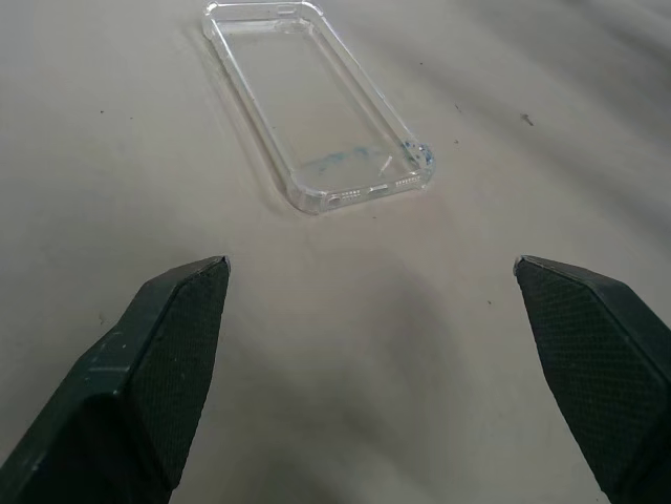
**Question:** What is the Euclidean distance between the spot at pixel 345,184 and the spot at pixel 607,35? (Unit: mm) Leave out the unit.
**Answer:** 252

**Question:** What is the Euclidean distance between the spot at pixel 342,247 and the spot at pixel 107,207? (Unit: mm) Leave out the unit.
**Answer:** 71

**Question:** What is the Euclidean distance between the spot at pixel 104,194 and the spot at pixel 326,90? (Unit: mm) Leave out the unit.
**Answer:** 99

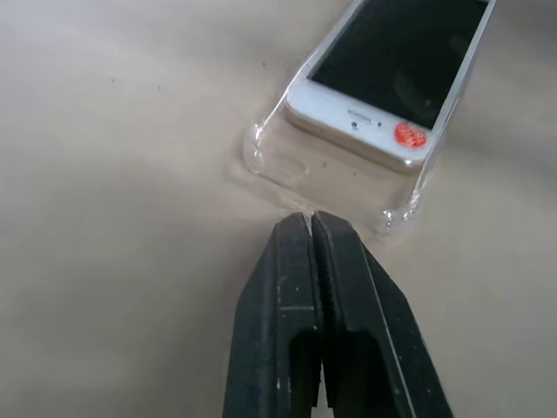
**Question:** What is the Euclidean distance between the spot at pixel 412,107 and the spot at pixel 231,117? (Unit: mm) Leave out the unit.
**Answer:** 64

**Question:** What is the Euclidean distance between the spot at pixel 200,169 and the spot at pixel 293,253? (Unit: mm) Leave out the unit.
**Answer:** 57

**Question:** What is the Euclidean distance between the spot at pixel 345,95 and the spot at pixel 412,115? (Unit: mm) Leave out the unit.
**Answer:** 24

